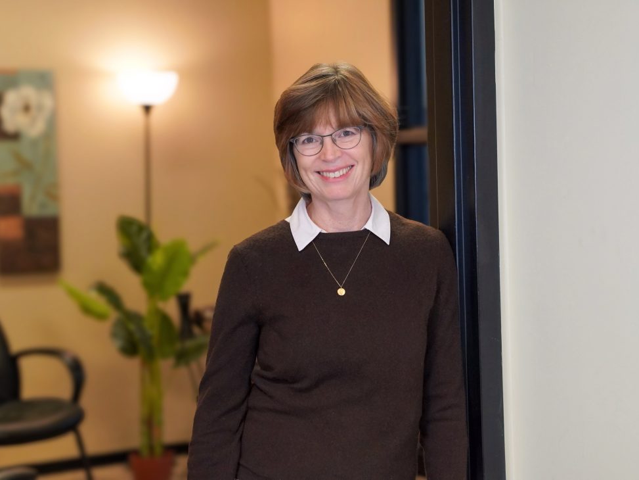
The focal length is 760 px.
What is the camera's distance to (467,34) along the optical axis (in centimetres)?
123

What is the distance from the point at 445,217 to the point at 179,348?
7.67 feet

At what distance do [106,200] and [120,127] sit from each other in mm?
370

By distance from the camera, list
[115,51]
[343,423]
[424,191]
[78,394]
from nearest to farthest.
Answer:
[343,423]
[424,191]
[78,394]
[115,51]

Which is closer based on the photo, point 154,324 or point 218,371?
point 218,371

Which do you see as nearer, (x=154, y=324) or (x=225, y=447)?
(x=225, y=447)

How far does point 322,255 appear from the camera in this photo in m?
1.19

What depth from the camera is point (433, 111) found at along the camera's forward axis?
1.33 metres

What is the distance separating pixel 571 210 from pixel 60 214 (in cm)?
302

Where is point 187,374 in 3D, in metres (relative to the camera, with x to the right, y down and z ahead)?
(-0.68, 0.70, 3.91)

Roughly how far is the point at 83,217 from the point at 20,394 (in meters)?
0.92

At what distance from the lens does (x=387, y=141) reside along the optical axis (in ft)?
3.90

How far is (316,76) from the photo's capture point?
1145mm

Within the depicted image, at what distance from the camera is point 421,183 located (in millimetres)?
2455

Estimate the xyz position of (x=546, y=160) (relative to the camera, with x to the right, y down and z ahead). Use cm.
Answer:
(36, -13, 119)

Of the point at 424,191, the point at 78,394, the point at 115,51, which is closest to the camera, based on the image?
the point at 424,191

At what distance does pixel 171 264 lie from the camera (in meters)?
3.28

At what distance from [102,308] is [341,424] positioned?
2390 millimetres

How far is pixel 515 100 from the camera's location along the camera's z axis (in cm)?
125

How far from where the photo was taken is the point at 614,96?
3.47 feet

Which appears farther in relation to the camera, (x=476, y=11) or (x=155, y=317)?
(x=155, y=317)

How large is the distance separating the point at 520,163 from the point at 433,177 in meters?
0.16

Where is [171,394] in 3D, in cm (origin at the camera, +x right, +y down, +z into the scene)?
(-76, 80, 388)
